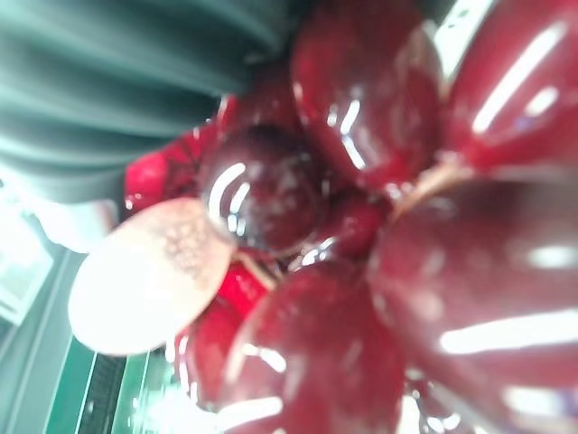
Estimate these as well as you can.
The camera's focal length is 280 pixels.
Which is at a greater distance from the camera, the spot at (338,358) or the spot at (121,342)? the spot at (121,342)
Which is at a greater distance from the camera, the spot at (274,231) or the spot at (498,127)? the spot at (274,231)
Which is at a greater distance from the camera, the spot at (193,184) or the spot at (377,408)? the spot at (193,184)
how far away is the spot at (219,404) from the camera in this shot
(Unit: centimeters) 6.1 centimetres
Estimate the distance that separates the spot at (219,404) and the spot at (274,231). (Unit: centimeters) 3.9 centimetres
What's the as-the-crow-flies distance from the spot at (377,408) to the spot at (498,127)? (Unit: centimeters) 5.1 centimetres
